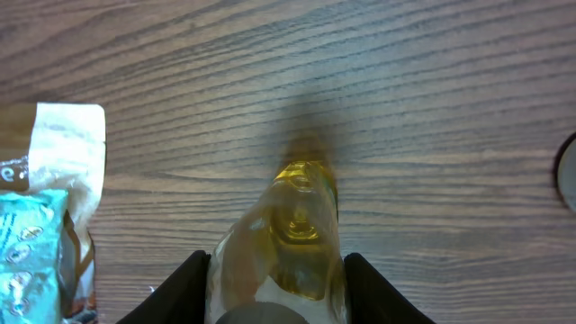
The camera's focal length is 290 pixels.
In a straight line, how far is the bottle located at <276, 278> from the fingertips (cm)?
2.5
